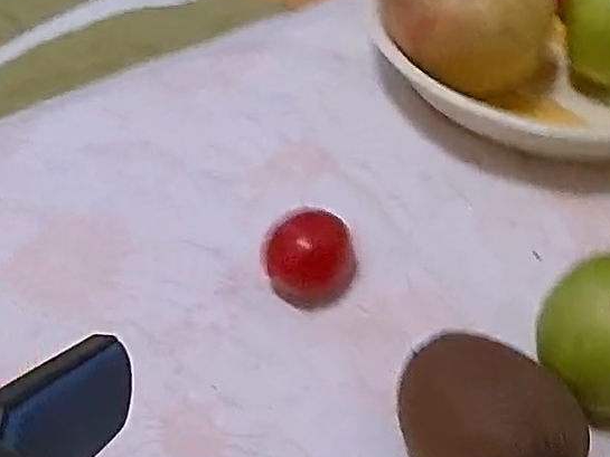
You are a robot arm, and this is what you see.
What's the actual width across the small red fruit located at (308, 256)? 3.3 centimetres.
Give an estimate of the distance between the small red fruit located at (308, 256) and the white bowl located at (600, 130). 12.3 centimetres.
